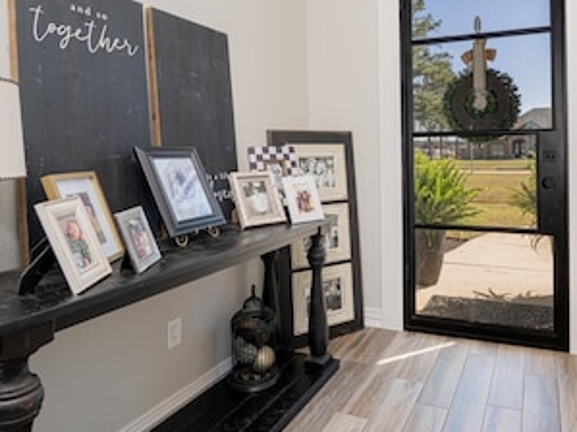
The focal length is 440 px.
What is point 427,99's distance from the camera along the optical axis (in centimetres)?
254

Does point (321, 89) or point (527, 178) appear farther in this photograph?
point (321, 89)

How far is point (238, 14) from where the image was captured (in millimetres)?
2292

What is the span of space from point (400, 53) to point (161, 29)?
4.61ft

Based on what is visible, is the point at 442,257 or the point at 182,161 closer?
the point at 182,161

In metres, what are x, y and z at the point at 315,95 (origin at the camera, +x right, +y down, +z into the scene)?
(0.20, -0.82, 2.88)

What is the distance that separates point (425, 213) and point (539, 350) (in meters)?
0.98

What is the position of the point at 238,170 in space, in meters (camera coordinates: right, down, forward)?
(-0.22, -0.25, 2.31)

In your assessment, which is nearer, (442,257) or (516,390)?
(516,390)

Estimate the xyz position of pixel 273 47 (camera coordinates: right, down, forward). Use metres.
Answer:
(-0.07, -1.00, 2.54)

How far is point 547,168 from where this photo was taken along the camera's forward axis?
222 cm

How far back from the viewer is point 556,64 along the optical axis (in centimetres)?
209

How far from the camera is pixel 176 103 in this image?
1.93 metres

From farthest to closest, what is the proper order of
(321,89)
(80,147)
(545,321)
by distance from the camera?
1. (321,89)
2. (545,321)
3. (80,147)

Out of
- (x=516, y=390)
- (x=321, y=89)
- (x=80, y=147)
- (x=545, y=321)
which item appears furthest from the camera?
(x=321, y=89)

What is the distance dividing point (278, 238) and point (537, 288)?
159 cm

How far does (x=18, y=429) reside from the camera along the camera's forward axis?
3.86 feet

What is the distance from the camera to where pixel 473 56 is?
7.68ft

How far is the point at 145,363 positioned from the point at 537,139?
217cm

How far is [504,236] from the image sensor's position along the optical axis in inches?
95.9

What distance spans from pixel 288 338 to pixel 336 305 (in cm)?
36

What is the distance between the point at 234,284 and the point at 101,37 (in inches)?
52.2

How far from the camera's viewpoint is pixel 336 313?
9.17 feet
